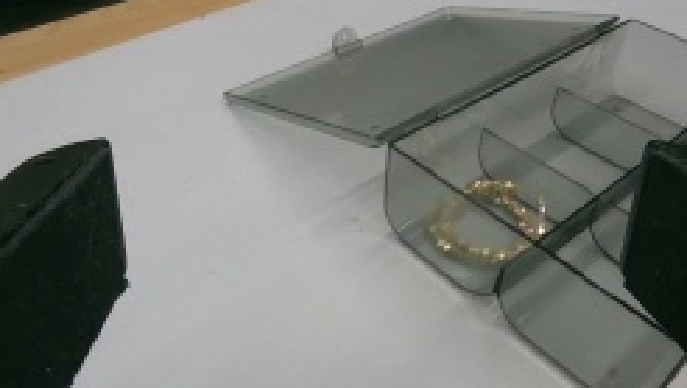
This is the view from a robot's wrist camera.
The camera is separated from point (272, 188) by 28.6 centimetres.
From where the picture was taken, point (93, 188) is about 8.7 centimetres away.
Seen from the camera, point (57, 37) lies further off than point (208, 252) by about 18.2 centimetres.
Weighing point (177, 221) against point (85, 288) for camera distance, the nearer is point (85, 288).
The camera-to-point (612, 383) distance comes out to 19.9 centimetres.
